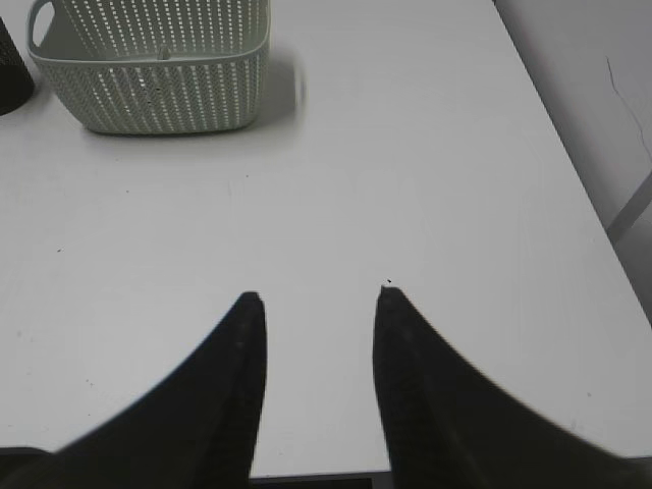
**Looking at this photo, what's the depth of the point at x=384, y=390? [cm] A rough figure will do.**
11 cm

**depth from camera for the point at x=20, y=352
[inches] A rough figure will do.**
14 in

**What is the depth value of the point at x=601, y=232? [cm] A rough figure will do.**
43 cm

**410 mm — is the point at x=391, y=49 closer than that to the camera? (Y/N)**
N

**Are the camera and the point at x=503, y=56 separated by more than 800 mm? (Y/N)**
N

